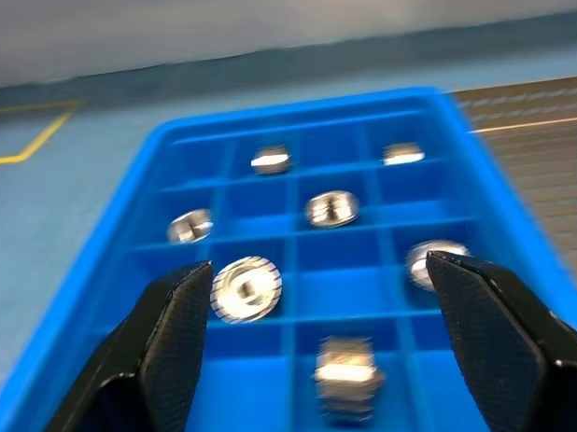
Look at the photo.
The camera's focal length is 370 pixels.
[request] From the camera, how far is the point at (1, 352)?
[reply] Around 23.1 cm.
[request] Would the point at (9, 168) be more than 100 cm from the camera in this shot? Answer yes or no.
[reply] No.
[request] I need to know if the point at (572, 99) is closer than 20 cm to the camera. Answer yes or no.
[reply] No.
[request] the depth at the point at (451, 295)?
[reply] Around 9.2 cm.
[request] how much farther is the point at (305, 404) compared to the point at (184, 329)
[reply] Around 9.5 cm.
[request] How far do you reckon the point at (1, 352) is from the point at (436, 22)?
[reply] Around 57.1 cm.
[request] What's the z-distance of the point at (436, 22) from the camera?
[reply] Around 48.4 cm.
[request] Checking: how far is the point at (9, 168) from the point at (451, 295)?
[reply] Around 48.4 cm.
